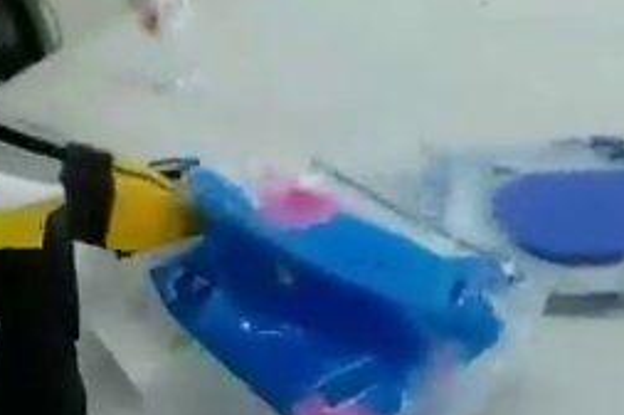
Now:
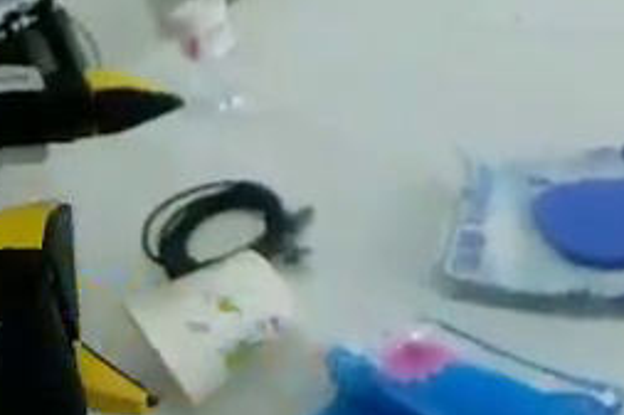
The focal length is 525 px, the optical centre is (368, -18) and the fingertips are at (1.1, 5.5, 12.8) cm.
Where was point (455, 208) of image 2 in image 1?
[415, 197]
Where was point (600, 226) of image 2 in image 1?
[566, 219]
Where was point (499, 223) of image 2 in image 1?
[461, 213]
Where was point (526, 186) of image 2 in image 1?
[490, 175]
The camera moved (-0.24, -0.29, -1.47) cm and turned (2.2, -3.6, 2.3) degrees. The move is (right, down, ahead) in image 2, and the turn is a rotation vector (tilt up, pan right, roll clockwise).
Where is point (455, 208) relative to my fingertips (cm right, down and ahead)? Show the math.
Same point in image 1: (415, 197)
Lens distortion: too large to triangulate
Depth by eye ~ 32.6 cm
Right of the camera ~ 5.8 cm
Down from the camera ~ 15.2 cm
Offset = (right, down, depth) - fingertips = (5.8, 15.2, 32.6) - (1.1, 5.5, 12.8) = (4.7, 9.7, 19.8) cm
Between the fingers? no
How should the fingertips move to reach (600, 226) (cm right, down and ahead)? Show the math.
Same point in image 1: (566, 219)
Lens distortion: too large to triangulate
Depth by eye ~ 26.0 cm
Right of the camera ~ 13.5 cm
Down from the camera ~ 14.1 cm
Offset = (right, down, depth) - fingertips = (13.5, 14.1, 26.0) - (1.1, 5.5, 12.8) = (12.4, 8.6, 13.2) cm
Between the fingers? no
